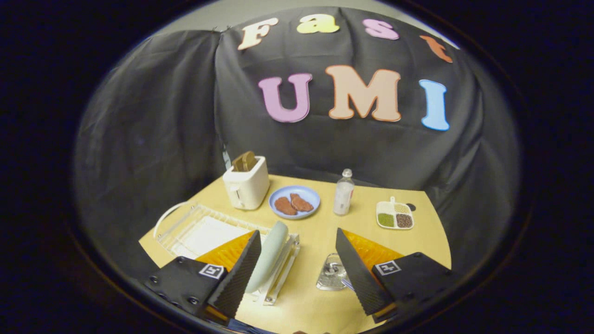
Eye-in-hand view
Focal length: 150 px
Q: Depth reading at the spot at pixel (x=235, y=262)? (Unit: mm)
A: about 79 millimeters
Q: How far off is the spot at pixel (x=274, y=77) from whoever took this picture? (Unit: mm)
A: about 675 millimeters
Q: Find the depth of the spot at pixel (x=352, y=132). (Unit: mm)
A: about 703 millimeters
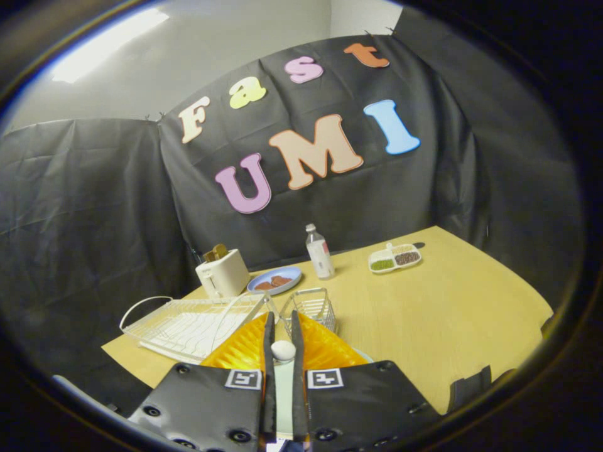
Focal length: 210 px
Q: Depth reading at the spot at pixel (x=416, y=199)? (Unit: mm)
A: about 755 millimeters
Q: How far off is the spot at pixel (x=170, y=101) from whoever took this picture? (Unit: mm)
A: about 1099 millimeters
Q: Find the depth of the spot at pixel (x=198, y=254). (Unit: mm)
A: about 1154 millimeters
